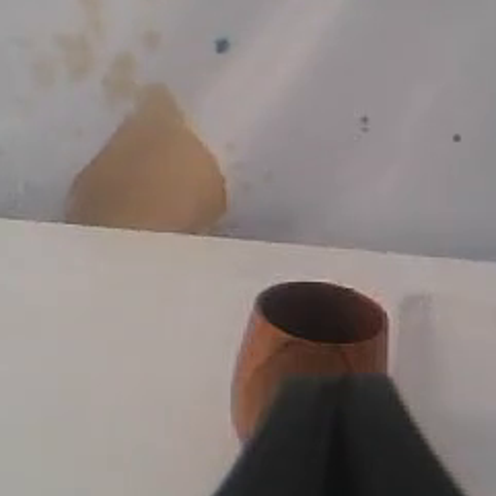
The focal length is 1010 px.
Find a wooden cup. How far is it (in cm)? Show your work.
Position in the image: (287, 332)
Edges: (236, 373), (379, 305)
Size in pixels = sqrt((379 - 236)^2 + (373 - 305)^2) = 158 px
Physical size: about 7.0 cm
Depth = focal length * physical size / size in pixels = 1010 * 7.0 / 158 = 44.7 cm
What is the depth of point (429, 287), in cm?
61.6
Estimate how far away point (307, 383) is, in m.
0.113
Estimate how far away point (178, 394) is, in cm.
46.2
